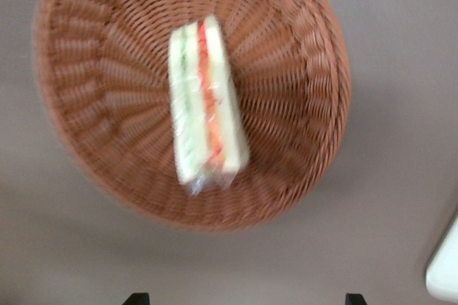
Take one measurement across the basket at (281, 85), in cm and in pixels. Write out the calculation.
True size: about 28.9 cm
Edges: (48, 106), (349, 106)
Size in the image = 349 - 48 = 301 px
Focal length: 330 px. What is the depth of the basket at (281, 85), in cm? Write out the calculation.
Distance from the camera = focal length * true size / size in the image = 330 * 28.9 / 301 = 31.7 cm
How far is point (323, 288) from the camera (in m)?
0.477
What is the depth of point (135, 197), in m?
0.371
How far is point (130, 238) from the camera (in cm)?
45.2
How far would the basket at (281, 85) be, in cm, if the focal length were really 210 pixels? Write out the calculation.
Distance from the camera = focal length * true size / size in the image = 210 * 28.9 / 301 = 20.2 cm
